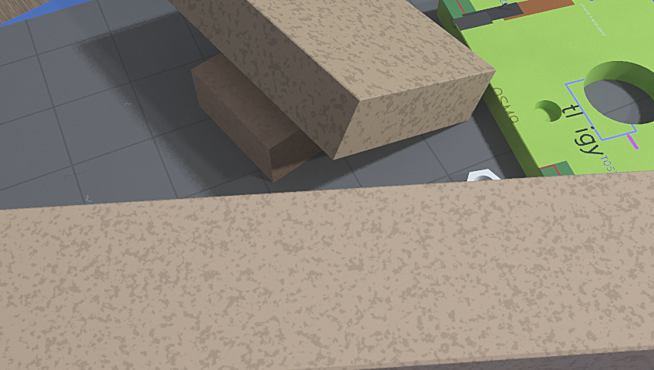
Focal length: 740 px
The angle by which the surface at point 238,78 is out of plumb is 90 degrees.
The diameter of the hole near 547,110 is 14 millimetres.
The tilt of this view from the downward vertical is 34 degrees.
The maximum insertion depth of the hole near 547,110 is 6 millimetres.
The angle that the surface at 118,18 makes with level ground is 0 degrees.
